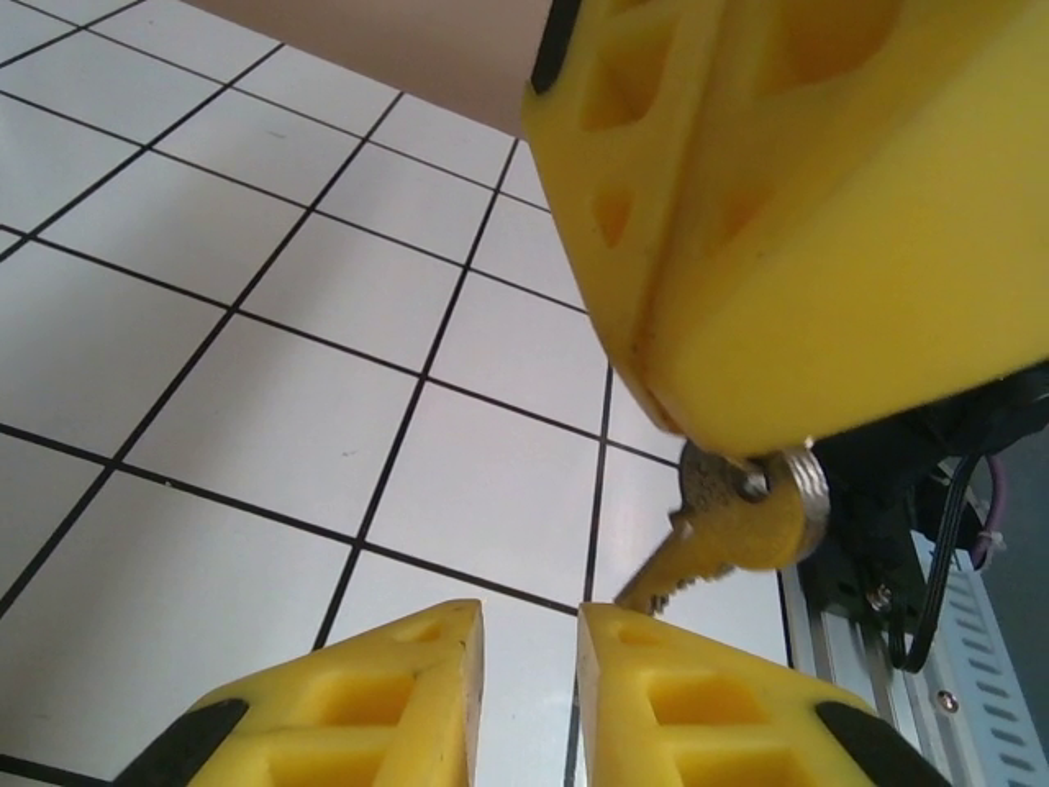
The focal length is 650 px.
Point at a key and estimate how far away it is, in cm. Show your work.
Pixel: (759, 517)
Edges: (686, 447), (730, 569)
Size in the image = sqrt((730 - 686)^2 + (569 - 447)^2) = 130 px
Physical size: about 1.4 cm
Depth = focal length * physical size / size in the image = 650 * 1.4 / 130 = 7.0 cm
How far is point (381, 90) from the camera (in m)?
0.51
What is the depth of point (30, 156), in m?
0.34
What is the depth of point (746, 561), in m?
0.07
